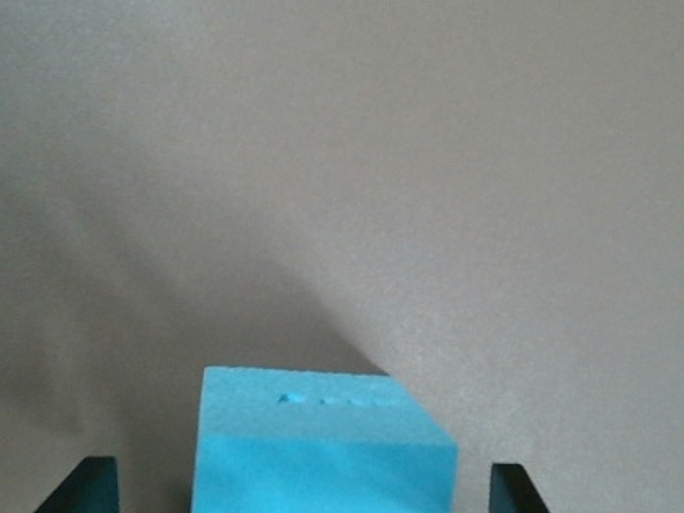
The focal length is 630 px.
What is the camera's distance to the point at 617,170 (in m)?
0.207

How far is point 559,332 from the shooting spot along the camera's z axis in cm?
20.8

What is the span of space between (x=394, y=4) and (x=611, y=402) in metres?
0.148

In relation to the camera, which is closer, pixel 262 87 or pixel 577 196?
pixel 262 87

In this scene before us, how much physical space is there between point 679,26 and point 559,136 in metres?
0.057

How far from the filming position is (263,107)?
0.606ft

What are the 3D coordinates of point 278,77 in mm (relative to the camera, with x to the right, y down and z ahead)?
(-19, -52, 185)

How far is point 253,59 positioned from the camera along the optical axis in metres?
0.183

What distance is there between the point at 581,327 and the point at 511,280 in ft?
0.099

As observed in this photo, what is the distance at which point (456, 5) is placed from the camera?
0.634ft

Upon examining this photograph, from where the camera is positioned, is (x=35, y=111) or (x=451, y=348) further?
(x=451, y=348)

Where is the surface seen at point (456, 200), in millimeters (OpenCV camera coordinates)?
(36, -18, 198)

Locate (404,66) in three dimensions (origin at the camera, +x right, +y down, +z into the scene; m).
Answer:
(0.019, -0.058, 0.192)

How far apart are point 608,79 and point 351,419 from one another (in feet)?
0.459

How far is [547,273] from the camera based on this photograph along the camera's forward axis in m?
0.205

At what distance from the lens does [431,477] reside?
13.2 centimetres

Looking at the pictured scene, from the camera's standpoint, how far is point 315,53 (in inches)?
7.34

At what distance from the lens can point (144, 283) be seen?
7.17 inches

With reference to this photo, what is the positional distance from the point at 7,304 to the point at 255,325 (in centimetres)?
6.9
